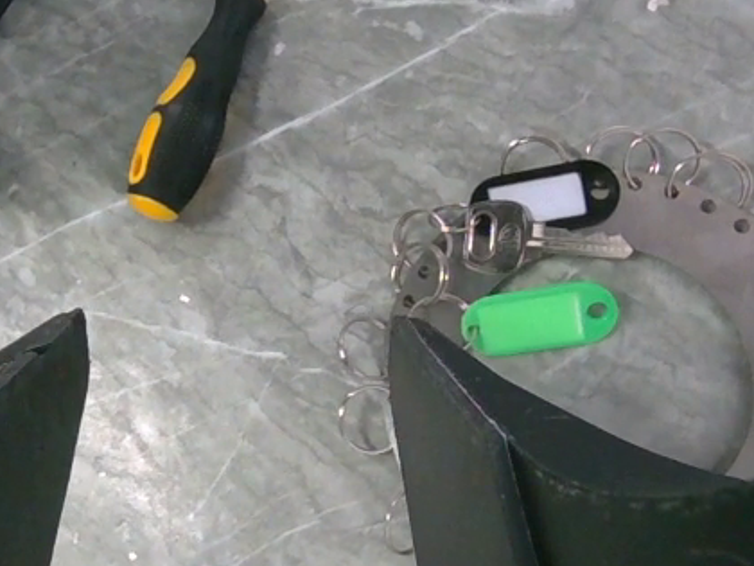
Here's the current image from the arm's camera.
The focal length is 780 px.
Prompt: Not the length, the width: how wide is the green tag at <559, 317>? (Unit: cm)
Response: 2.0 centimeters

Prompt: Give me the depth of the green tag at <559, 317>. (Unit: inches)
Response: 9.9 inches

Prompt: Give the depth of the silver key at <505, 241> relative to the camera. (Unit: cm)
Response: 26.3 centimeters

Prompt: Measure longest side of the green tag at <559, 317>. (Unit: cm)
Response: 5.0 centimeters

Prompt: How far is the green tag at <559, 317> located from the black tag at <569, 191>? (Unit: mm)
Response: 43 millimeters

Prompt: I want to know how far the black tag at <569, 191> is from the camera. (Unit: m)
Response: 0.260 meters

